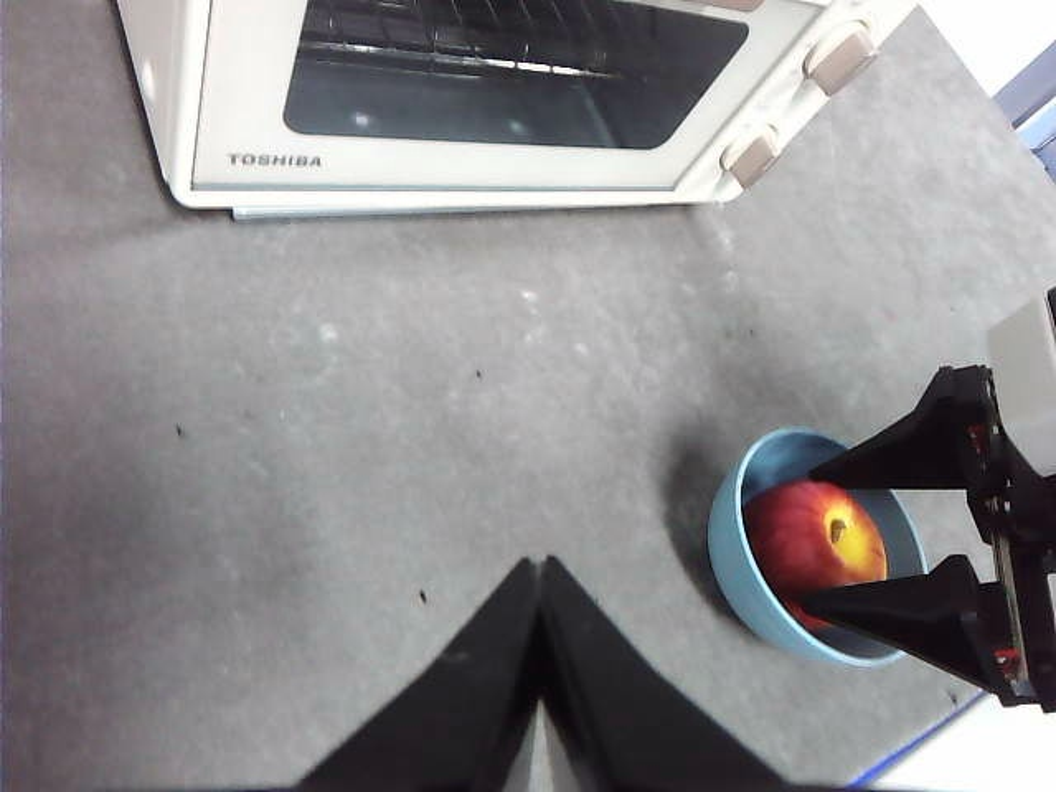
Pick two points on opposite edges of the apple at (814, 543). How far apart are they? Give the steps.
Actual span ≈ 5.5 cm
Edges: (776, 486), (842, 585)
Span in the image = √((842 − 776)² + (585 − 486)²) = 119 px
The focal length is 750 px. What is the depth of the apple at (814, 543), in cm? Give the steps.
Distance = focal length × actual span / span in the image = 750 × 5.5 / 119 = 34.7 cm
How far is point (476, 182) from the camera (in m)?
0.41
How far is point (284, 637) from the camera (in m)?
0.30
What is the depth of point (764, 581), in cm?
36.8
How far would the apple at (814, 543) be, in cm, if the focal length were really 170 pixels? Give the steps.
Distance = focal length × actual span / span in the image = 170 × 5.5 / 119 = 7.9 cm
